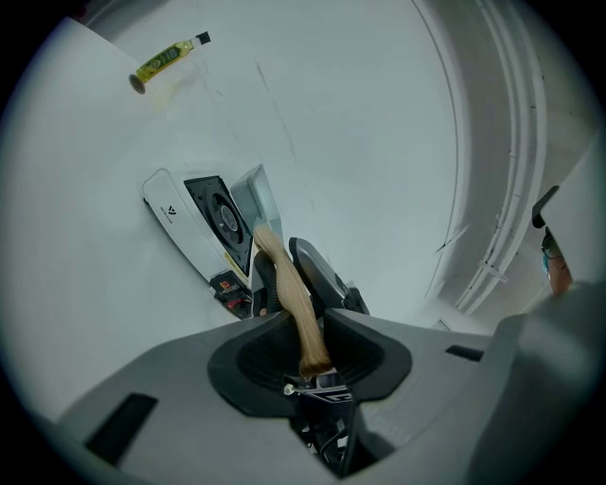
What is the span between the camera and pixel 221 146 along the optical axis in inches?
13.36

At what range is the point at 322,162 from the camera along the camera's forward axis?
0.437 meters

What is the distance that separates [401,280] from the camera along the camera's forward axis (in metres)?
0.908

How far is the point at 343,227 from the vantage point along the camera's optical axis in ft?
1.880

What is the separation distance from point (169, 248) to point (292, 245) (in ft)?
0.778

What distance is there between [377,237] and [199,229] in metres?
0.689

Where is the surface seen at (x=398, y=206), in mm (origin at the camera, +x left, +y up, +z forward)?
(-448, 173, 597)

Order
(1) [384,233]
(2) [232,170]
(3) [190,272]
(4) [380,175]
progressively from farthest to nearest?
(1) [384,233], (4) [380,175], (2) [232,170], (3) [190,272]

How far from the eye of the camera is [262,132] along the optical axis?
352 millimetres

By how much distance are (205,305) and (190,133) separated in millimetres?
467

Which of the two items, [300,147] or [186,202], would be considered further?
[300,147]

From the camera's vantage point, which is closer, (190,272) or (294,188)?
(190,272)

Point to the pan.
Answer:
(253, 194)

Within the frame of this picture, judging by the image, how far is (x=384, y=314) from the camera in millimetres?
1107

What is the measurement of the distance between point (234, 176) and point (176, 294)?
35.4 cm

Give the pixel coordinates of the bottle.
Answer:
(166, 61)

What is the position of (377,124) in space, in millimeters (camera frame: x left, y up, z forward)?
(-274, 439, 408)

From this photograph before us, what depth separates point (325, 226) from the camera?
551 millimetres

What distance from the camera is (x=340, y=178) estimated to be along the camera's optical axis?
477 millimetres
